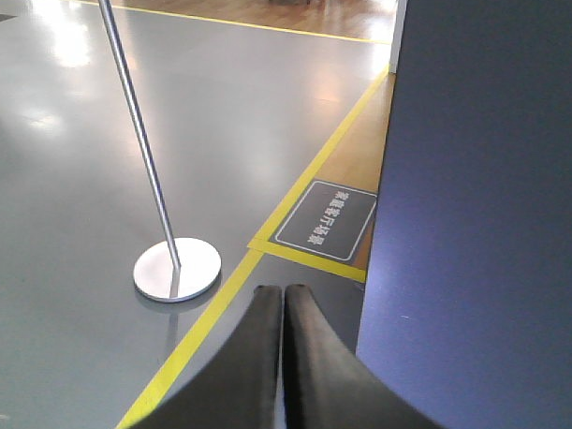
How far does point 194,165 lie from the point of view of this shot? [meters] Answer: Close to 2.127 m.
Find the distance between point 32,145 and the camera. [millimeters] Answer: Around 2276 mm.
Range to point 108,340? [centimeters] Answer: Close to 133.4 cm.
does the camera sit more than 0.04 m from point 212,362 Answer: yes
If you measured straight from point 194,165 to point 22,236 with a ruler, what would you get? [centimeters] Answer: Roughly 75.1 cm.
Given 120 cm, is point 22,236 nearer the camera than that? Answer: no
